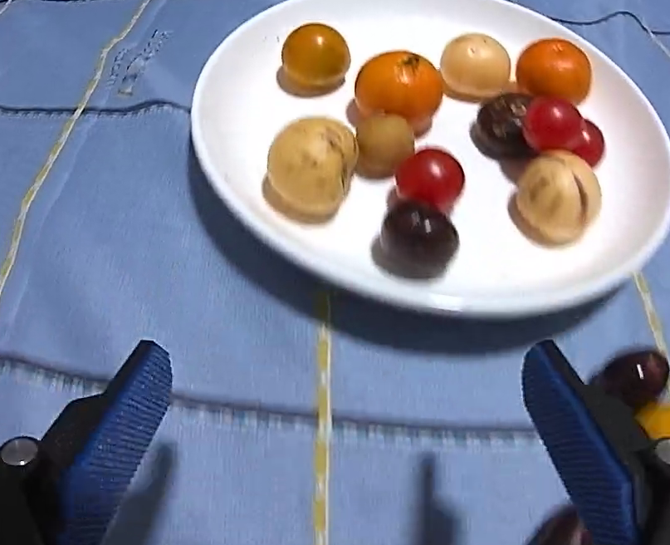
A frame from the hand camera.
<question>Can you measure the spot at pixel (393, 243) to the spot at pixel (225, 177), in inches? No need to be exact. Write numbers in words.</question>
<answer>three inches</answer>
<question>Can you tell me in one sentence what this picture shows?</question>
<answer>A gripper with two blue-padded fingers is held over a blue cloth with yellow stitched lines, facing a white plate of small round orange, red, tan and dark fruit-like items, with a few more lying off the plate at the lower right.</answer>
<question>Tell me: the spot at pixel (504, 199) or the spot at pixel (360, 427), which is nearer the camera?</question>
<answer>the spot at pixel (360, 427)</answer>
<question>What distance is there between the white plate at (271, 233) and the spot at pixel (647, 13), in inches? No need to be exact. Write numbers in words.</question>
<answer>eighteen inches</answer>
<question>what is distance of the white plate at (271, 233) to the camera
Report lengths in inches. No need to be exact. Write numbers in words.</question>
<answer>seven inches</answer>
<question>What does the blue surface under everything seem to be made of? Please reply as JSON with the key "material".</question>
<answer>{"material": "fabric"}</answer>
